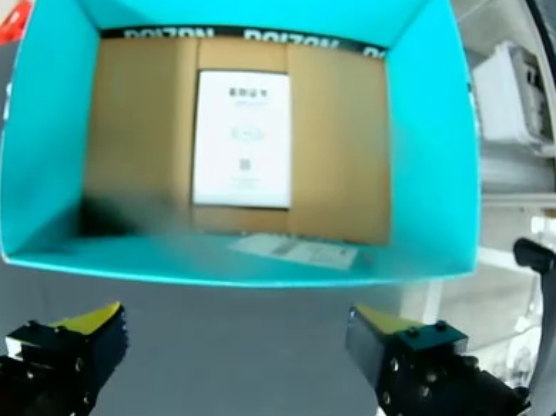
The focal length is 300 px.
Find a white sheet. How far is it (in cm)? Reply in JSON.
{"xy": [243, 140], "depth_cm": 34.7}
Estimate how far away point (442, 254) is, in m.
0.24
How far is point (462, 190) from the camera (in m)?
0.22
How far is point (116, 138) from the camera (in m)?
0.34
